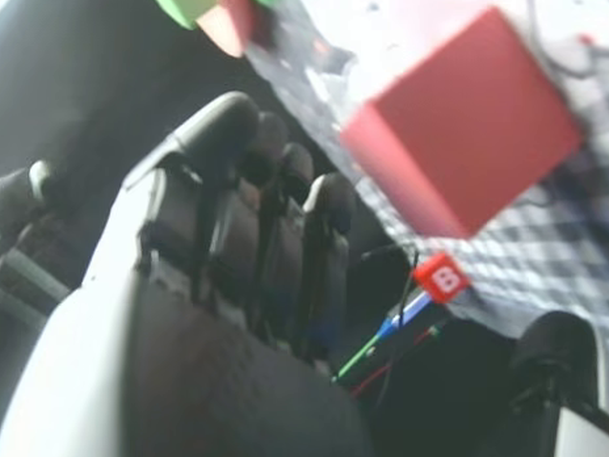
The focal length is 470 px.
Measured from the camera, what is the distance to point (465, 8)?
136mm

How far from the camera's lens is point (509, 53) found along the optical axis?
0.122 m

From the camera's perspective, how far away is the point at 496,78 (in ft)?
0.397

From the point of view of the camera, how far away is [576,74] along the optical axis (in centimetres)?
11.4

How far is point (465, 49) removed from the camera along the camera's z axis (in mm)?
120

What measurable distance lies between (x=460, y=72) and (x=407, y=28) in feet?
0.211

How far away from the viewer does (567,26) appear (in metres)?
0.107

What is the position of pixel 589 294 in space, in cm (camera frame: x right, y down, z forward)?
(12.1, 2.8, 18.4)

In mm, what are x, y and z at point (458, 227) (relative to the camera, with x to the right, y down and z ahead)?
(42, 0, 122)

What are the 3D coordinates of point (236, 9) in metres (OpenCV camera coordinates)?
(-0.047, -0.153, 0.321)

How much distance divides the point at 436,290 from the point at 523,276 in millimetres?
120

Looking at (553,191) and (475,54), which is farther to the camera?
(553,191)

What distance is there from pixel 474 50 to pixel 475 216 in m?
0.045

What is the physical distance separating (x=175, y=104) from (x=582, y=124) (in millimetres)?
500

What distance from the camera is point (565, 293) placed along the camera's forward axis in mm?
207

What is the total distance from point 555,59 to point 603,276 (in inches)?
3.60

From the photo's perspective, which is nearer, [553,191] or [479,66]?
[479,66]

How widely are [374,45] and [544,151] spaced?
111 millimetres

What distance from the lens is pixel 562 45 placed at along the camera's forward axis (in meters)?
0.112

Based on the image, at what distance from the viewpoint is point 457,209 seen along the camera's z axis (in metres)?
0.120
